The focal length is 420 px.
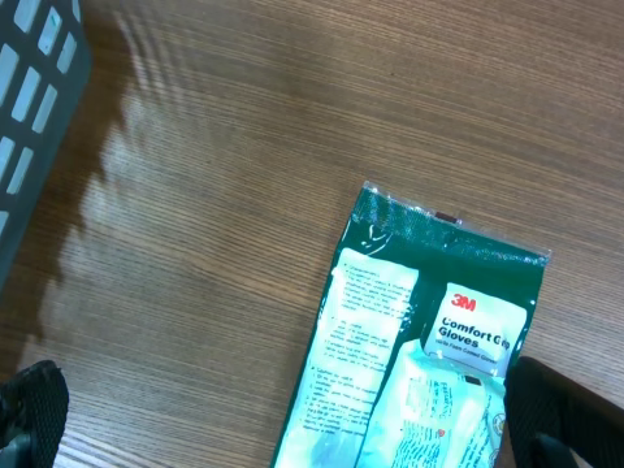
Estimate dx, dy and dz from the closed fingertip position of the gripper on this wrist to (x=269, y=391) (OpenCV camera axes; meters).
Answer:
(-0.021, 0.070, 0.180)

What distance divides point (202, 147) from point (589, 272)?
0.280 metres

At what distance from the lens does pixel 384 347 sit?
270 millimetres

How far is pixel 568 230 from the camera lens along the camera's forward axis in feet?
0.991

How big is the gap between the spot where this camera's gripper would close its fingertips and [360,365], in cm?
18.3

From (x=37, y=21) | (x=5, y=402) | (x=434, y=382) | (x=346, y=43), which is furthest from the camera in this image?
(x=346, y=43)

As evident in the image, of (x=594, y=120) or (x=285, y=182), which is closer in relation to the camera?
(x=285, y=182)

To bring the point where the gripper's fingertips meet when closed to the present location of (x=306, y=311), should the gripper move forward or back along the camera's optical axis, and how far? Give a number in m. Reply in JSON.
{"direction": "forward", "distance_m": 0.185}

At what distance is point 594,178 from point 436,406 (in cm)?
19.9

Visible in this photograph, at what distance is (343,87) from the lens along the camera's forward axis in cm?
29.2

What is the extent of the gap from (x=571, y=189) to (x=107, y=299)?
326mm

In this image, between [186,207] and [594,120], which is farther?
[594,120]

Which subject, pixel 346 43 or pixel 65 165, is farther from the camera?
pixel 346 43

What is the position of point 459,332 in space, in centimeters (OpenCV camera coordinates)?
(9.4, 6.3, 27.5)

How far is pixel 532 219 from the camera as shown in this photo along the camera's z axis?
0.984 ft

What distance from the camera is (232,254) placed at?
277 mm

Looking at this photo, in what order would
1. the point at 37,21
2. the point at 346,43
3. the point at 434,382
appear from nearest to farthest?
the point at 37,21, the point at 434,382, the point at 346,43

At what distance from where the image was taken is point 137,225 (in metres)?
0.272

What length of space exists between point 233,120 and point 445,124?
14.6cm

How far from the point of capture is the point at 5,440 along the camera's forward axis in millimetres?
70

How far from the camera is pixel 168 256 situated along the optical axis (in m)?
0.273

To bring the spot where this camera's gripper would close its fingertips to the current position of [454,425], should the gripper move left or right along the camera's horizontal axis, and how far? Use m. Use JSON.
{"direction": "right", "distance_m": 0.085}

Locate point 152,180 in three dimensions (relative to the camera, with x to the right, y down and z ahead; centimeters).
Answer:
(-10.6, -3.6, 27.5)

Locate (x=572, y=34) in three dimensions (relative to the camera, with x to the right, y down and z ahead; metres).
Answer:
(0.187, -0.143, 0.312)

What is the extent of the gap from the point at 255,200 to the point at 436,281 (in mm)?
129

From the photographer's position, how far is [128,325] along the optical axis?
0.879ft

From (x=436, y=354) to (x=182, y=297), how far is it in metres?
0.168
